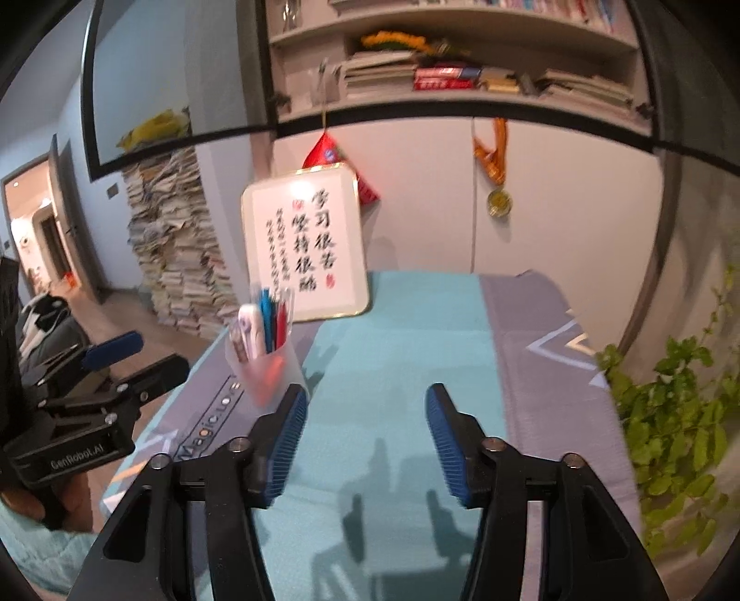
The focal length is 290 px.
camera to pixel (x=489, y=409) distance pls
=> Seen from the camera, pixel (x=489, y=409) lies at a depth of 277mm.
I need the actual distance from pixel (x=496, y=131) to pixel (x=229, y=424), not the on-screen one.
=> The straight-line distance between pixel (x=496, y=131) and pixel (x=229, y=424) is 719mm.
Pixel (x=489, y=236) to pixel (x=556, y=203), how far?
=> From pixel (x=489, y=236) to pixel (x=556, y=203) it is 195mm.
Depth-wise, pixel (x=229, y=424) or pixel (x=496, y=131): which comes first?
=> Between pixel (x=496, y=131) and pixel (x=229, y=424), the nearer to the camera turns out to be pixel (x=229, y=424).
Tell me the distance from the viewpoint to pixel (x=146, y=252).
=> The camera sees pixel (x=146, y=252) at a depth of 1150mm.
